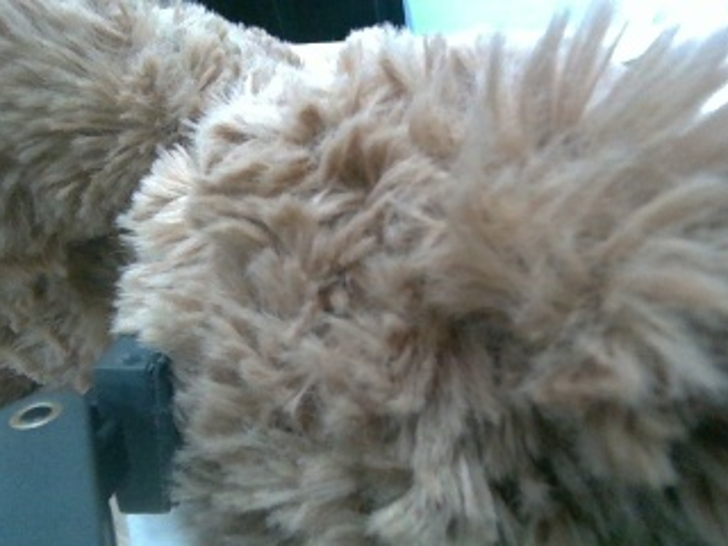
Query: How do the spot at 123,87 and the spot at 162,335 compare, which is closer to the camera? Tell me briefly.
Result: The spot at 162,335, by the look of it.
Query: How do the spot at 71,183 and the spot at 371,497 compare, which is closer to the camera? Tell me briefly.
Result: The spot at 371,497, by the look of it.
Query: How do the spot at 460,290 and the spot at 51,171 compare, which is closer to the camera? Tell me briefly.
Result: The spot at 460,290, by the look of it.
Query: Distance of the spot at 94,194 from the lens? Tell me briefly.
Result: It's roughly 11.5 centimetres from the lens.
Query: Roughly how far is the spot at 94,194 from the spot at 460,290 in the actual scene? Tell me briefly.
Result: I get 9.3 centimetres.
